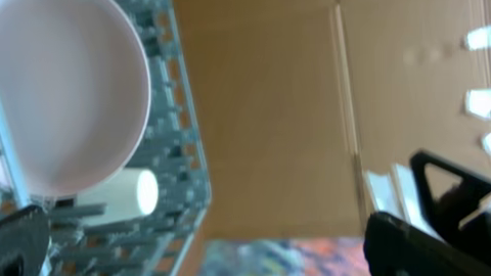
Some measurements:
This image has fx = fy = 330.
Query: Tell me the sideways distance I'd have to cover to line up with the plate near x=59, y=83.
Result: Probably 12.9 centimetres left.
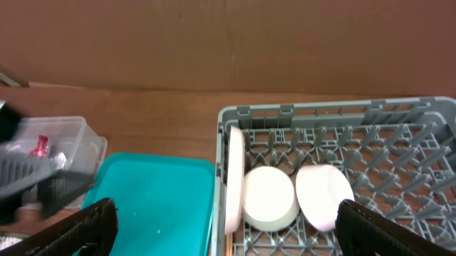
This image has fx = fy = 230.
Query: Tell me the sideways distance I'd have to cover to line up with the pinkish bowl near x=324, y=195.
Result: Probably 16.3 centimetres right.
